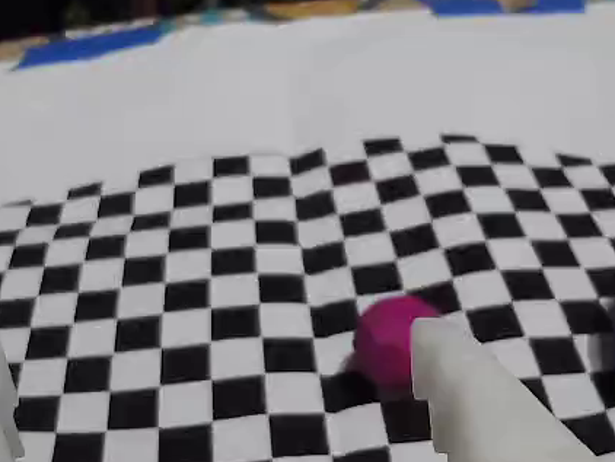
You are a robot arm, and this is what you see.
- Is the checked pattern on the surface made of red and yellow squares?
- No, the checked pattern is made of black and white squares.
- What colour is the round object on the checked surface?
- The round object is bright pink, close to magenta.
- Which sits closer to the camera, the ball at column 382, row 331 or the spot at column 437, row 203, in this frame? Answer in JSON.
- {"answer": "ball at column 382, row 331"}
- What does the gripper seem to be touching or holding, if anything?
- Possibly the round pink object beside its finger
